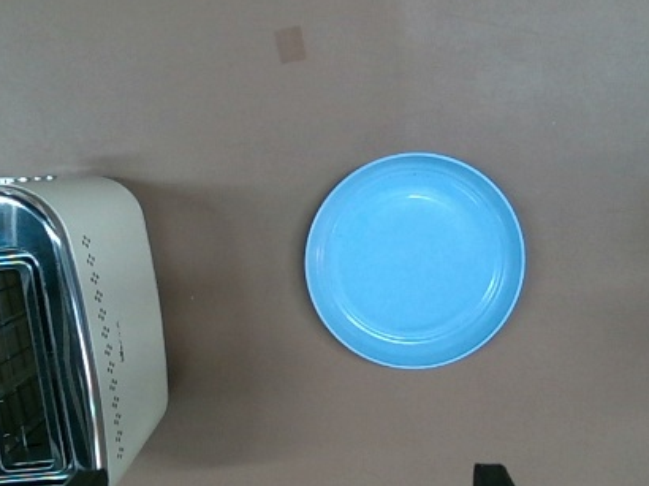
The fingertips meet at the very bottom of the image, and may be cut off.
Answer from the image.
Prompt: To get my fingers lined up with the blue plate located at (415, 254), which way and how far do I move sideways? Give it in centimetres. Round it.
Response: 9 centimetres right to line up with the blue plate located at (415, 254).

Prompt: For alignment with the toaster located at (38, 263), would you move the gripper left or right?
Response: My answer: left.

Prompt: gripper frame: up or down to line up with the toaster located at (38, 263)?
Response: In the tool frame, pointing straight at the toaster located at (38, 263) requires the gripper to move up.

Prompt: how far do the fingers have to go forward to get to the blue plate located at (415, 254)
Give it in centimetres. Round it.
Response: About 41 centimetres, forward only.

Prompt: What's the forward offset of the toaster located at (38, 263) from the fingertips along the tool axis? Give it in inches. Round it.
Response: Still 9 inches.

